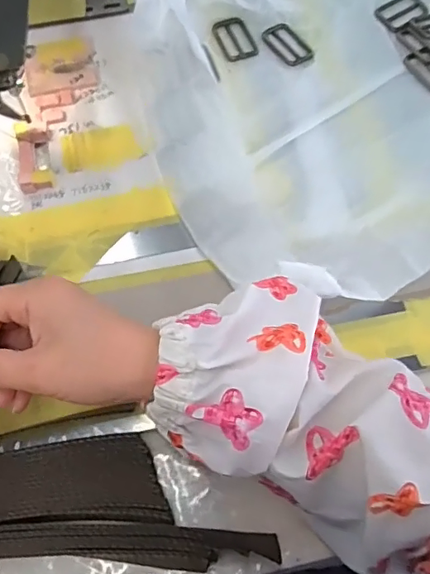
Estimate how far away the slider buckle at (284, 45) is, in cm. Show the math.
Opposite edges: (269, 27), (305, 63)
Real size ≈ 4.3 cm
Size in the image = √((305 - 269)² + (63 - 27)²) = 51 px
Focal length ≈ 510 px
Depth = focal length · real size / size in the image = 510 · 4.3 / 51 = 43.0 cm
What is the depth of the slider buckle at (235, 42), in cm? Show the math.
Opposite edges: (223, 19), (245, 59)
Real size ≈ 3.9 cm
Size in the image = √((245 - 223)² + (59 - 19)²) = 46 px
Depth = focal length · real size / size in the image = 510 · 3.9 / 46 = 43.2 cm
